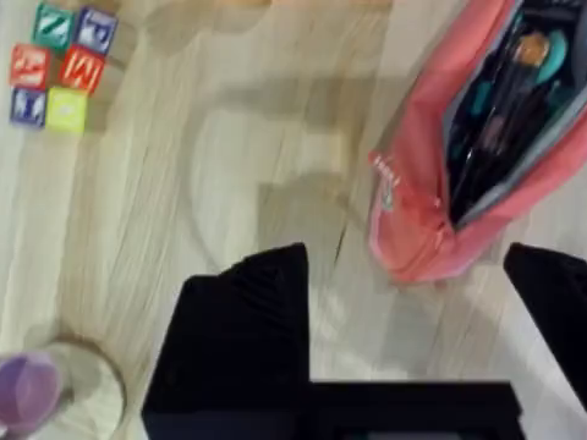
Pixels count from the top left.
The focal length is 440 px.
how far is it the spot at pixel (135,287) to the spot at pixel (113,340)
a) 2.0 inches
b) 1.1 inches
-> a)
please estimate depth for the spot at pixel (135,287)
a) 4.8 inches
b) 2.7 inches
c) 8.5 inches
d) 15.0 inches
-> d)
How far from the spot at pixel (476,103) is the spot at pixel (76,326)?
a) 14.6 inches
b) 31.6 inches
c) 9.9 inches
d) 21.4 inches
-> a)
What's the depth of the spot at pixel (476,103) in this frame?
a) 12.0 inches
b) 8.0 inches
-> a)
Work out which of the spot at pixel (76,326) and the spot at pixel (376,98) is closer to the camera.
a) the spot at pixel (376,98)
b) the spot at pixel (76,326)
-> a)
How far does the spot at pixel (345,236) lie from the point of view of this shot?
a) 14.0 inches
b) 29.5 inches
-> a)
